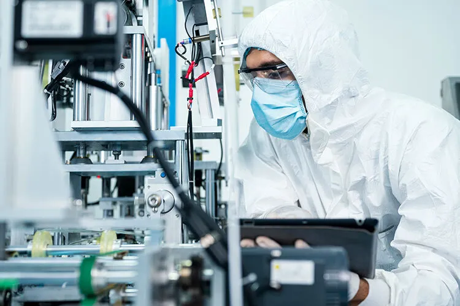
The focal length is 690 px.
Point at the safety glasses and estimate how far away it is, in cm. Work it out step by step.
Position in the image: (267, 75)
Opposite edges: (241, 76), (293, 74)
Apparent size = √((293 − 241)² + (76 − 74)²) = 52 px
True size ≈ 11.4 cm
Depth = focal length × true size / apparent size = 690 × 11.4 / 52 = 151.3 cm
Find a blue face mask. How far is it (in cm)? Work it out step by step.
Position in the image: (279, 108)
Opposite edges: (259, 78), (296, 136)
Apparent size = √((296 − 259)² + (136 − 78)²) = 69 px
True size ≈ 15.2 cm
Depth = focal length × true size / apparent size = 690 × 15.2 / 69 = 152.0 cm
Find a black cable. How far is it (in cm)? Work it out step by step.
Position in the image: (187, 205)
Opposite edges: (77, 71), (226, 267)
Apparent size = √((226 − 77)² + (267 − 71)²) = 246 px
True size ≈ 36.1 cm
Depth = focal length × true size / apparent size = 690 × 36.1 / 246 = 101.3 cm
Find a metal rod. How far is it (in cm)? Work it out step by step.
Position in the image: (75, 249)
Opposite edges: (6, 250), (143, 248)
Apparent size = √((143 − 6)² + (250 − 248)²) = 137 px
True size ≈ 22.9 cm
Depth = focal length × true size / apparent size = 690 × 22.9 / 137 = 115.3 cm
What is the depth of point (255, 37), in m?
1.52
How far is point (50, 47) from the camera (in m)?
0.94
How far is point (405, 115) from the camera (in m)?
1.44
